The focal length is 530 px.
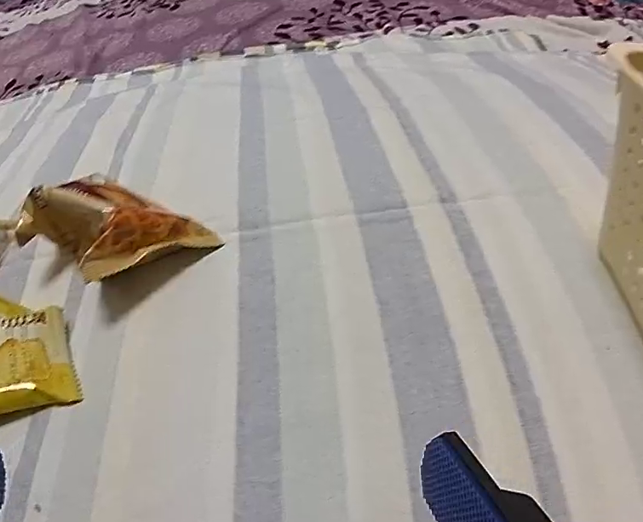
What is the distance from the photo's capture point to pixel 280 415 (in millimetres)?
199

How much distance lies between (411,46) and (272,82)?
27.1 centimetres

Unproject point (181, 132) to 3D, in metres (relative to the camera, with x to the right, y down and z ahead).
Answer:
(-0.104, -0.100, 0.385)

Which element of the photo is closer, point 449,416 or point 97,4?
point 449,416

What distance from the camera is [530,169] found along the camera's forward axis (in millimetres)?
304

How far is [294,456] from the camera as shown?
0.609ft

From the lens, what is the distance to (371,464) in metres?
0.18

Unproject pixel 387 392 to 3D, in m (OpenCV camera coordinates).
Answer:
(0.027, 0.051, 0.204)

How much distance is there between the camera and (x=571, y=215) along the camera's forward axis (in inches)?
10.66

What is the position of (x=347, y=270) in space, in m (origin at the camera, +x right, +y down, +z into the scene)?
(0.012, 0.004, 0.255)

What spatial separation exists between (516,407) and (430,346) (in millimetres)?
46

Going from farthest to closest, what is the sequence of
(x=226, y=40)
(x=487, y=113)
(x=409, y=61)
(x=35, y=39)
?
1. (x=35, y=39)
2. (x=226, y=40)
3. (x=409, y=61)
4. (x=487, y=113)

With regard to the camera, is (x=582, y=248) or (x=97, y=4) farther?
(x=97, y=4)

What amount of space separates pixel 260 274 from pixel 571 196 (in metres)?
0.19

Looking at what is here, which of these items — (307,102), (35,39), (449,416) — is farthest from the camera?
(35,39)

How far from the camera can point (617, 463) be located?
0.17 m

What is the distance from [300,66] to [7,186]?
0.29m

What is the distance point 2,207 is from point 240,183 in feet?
0.59

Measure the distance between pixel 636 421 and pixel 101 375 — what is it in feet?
0.77

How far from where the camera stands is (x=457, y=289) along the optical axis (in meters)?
0.24

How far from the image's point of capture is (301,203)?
29.5cm

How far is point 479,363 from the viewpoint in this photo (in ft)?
0.69

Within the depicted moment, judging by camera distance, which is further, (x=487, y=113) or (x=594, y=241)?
(x=487, y=113)
